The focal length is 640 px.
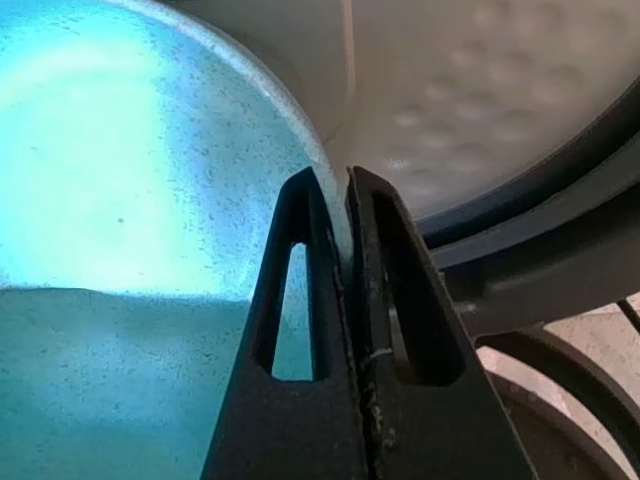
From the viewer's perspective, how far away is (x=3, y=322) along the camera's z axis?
0.176 metres

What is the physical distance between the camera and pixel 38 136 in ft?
0.524

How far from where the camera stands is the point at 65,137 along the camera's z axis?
161mm

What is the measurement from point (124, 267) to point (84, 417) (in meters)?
0.042

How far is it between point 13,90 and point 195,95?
1.77 inches

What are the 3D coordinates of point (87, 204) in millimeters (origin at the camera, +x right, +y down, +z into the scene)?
(-64, -10, 172)

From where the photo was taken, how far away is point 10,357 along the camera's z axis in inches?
6.84

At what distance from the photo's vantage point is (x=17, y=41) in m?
0.139

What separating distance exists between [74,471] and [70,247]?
6.1 cm

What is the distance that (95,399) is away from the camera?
176mm

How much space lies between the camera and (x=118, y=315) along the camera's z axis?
0.183m

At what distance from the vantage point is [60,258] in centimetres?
17.9

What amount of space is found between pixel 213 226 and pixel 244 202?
0.041ft

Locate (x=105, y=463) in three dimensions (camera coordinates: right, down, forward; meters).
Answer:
(-0.058, 0.060, 0.171)

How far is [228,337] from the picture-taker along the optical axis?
18.3 cm

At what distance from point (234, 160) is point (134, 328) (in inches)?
2.32

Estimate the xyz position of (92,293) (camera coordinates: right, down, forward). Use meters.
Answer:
(-0.067, 0.016, 0.184)
